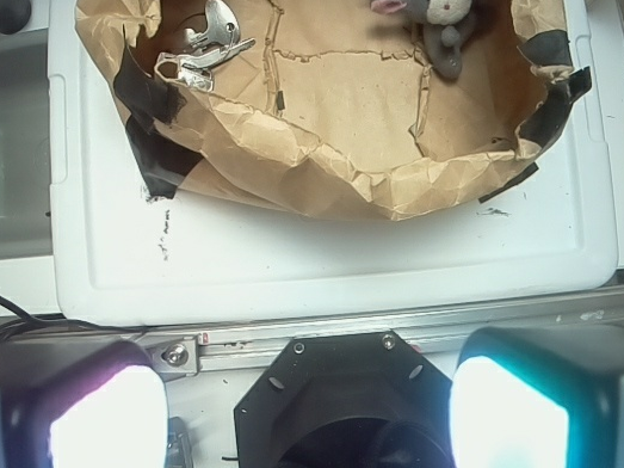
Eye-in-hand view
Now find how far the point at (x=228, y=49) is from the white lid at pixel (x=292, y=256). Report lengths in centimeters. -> roughly 16.1 centimeters
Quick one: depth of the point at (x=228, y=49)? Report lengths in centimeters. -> roughly 28.5 centimeters
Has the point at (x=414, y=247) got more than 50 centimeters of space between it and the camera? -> no
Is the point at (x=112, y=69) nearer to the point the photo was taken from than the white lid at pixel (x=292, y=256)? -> yes
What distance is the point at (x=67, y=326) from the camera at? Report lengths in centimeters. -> roughly 30.3 centimeters
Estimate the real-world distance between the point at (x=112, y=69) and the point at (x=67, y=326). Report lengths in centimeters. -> roughly 21.7 centimeters
